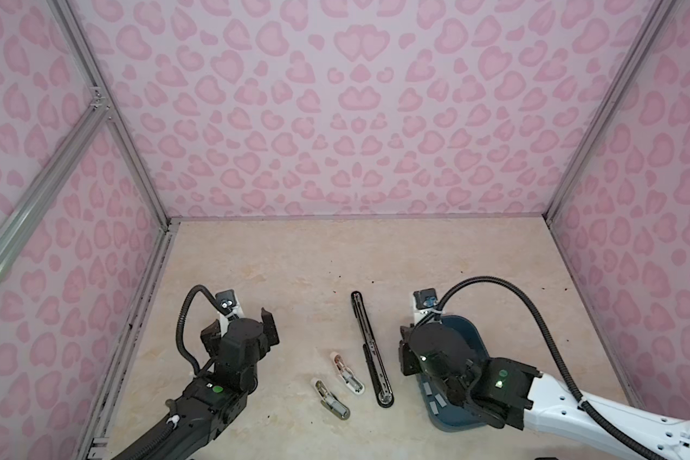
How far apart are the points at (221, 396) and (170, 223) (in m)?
0.795
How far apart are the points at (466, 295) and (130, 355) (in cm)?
85.1
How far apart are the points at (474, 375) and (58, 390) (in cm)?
80.9
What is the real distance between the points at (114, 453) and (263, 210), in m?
0.724
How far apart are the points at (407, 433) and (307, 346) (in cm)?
29.1
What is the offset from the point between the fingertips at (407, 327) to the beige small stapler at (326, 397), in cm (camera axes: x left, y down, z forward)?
15.8, 16.5, 8.3
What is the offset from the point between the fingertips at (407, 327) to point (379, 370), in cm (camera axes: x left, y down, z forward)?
4.1, 11.6, 11.4
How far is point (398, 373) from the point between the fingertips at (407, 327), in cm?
18.9
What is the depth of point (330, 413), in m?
0.862
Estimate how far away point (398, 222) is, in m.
1.232
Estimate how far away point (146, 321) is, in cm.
102.3
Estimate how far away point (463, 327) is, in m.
0.927
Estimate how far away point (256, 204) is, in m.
1.235
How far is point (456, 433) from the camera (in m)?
0.836
